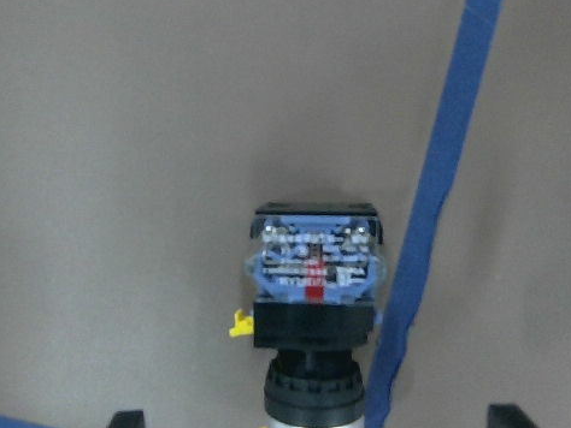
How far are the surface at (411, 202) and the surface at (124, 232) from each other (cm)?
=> 9.0 centimeters
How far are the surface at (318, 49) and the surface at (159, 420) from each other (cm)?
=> 13.1 centimeters
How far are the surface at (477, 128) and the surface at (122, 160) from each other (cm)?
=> 10.7 centimeters
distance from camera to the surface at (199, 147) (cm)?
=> 17.1 centimeters
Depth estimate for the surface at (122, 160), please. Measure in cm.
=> 17.3 centimeters
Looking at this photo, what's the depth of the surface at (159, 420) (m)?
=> 0.188 meters
